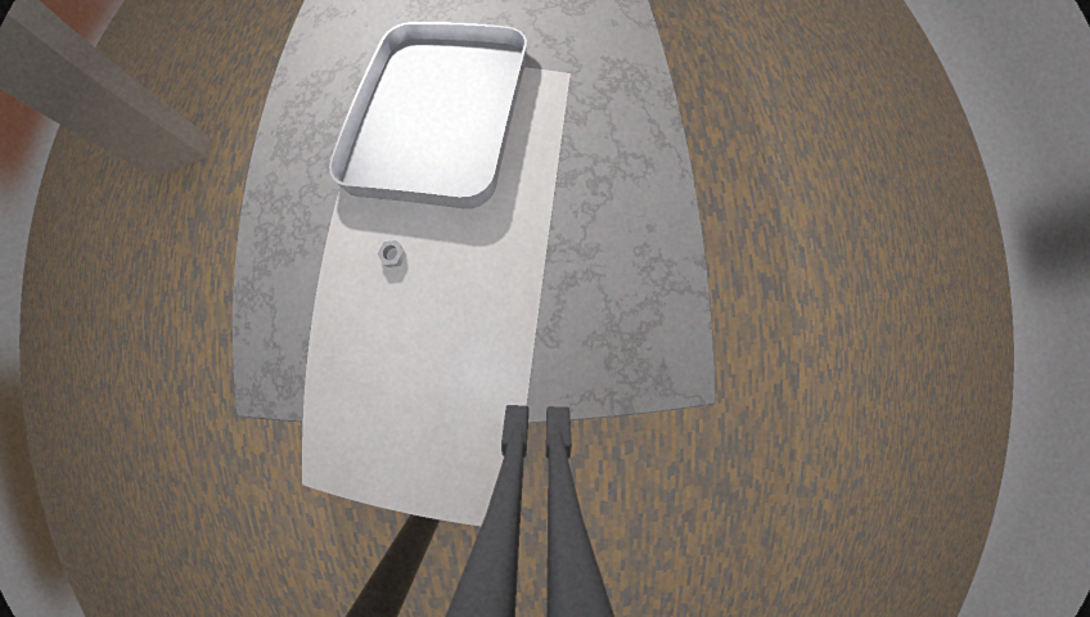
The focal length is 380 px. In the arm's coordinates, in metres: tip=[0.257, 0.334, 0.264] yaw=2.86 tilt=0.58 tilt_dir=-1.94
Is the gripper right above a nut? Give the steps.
Nut: at (387, 248)
Where the gripper would land: (525, 368)
Gap right in the image ≈ -0.155 m
Gap up in the image ≈ 0.120 m
Image right, in the arm's axes = (cos(yaw), sin(yaw)) = (cos(2.86), sin(2.86)) = (-0.961, 0.278)
Image up, in the arm's axes = (-sin(yaw), cos(yaw)) = (-0.278, -0.961)
Move = gap right · image right + gap up · image up = -0.155 · (-0.961, 0.278) + 0.120 · (-0.278, -0.961) = (0.116, -0.158) m
New position = tip + move = (0.257, 0.334) + (0.116, -0.158) = (0.373, 0.176) m
Length of the move = √(0.116² + (-0.158)²) = 0.196 m
Lined up (within 0.02 m)? 0.196 ≥ 0.02, so no
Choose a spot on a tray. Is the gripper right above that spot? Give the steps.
Tray: at (432, 115)
Where the gripper would land: (525, 368)
Gap right in the image ≈ -0.127 m
Gap up in the image ≈ 0.291 m
Image right, in the arm's axes = (cos(yaw), sin(yaw)) = (cos(2.86), sin(2.86)) = (-0.961, 0.278)
Image up, in the arm's axes = (-sin(yaw), cos(yaw)) = (-0.278, -0.961)
Move = gap right · image right + gap up · image up = -0.127 · (-0.961, 0.278) + 0.291 · (-0.278, -0.961) = (0.041, -0.315) m
New position = tip + move = (0.257, 0.334) + (0.041, -0.315) = (0.298, 0.019) m
Length of the move = √(0.041² + (-0.315)²) = 0.318 m
Lined up (within 0.02 m)? 0.318 ≥ 0.02, so no
